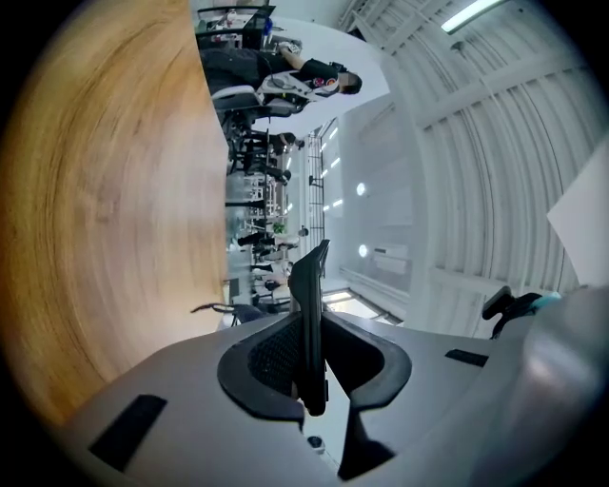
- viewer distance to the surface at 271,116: 1.43 metres
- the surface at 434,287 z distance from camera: 1.42 metres
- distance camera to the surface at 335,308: 5.00 metres
